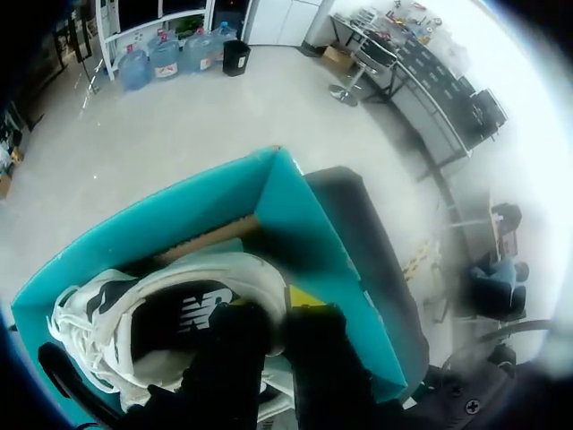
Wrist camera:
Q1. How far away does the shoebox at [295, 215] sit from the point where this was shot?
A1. 17.1 centimetres

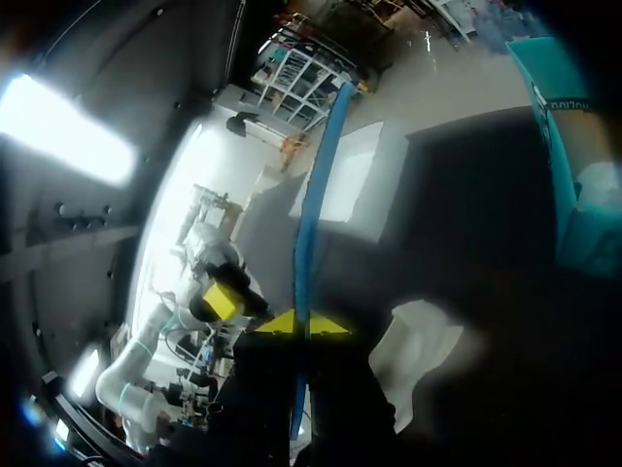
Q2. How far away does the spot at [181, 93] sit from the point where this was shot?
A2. 317.5 centimetres

